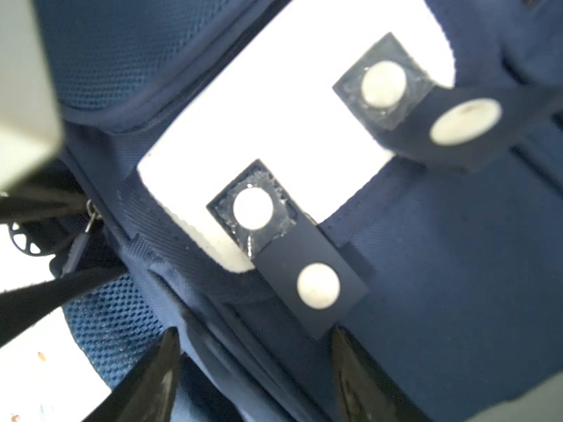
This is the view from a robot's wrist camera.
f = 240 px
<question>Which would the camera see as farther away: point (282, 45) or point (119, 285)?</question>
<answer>point (119, 285)</answer>
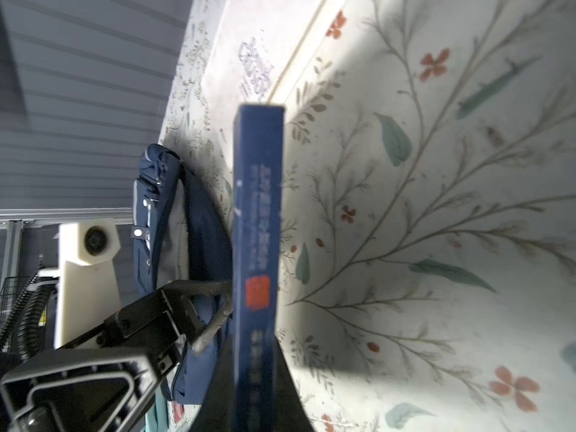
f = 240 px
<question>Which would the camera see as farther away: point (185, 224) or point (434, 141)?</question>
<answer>point (185, 224)</answer>
